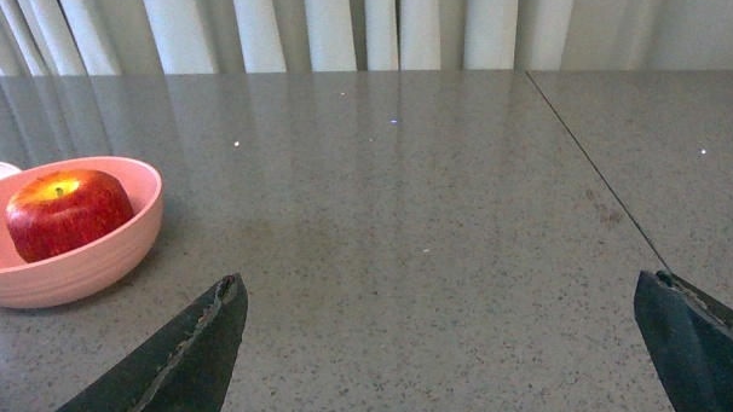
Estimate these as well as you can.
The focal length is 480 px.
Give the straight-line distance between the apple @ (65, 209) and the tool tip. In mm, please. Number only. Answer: 301
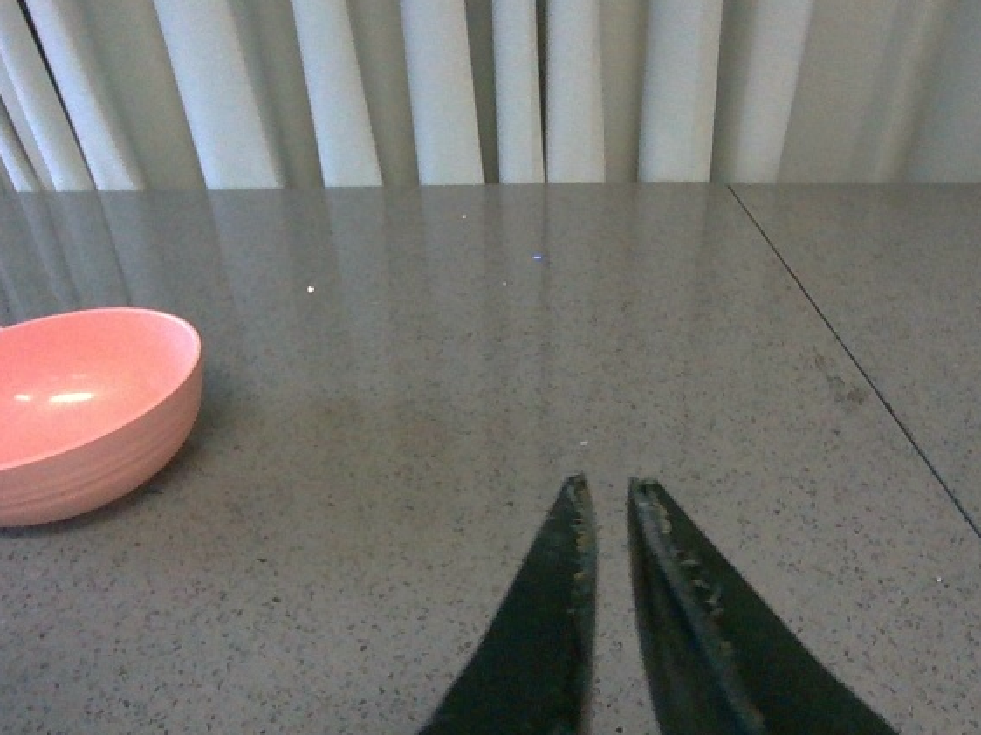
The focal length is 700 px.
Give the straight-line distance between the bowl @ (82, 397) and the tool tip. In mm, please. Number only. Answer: 381
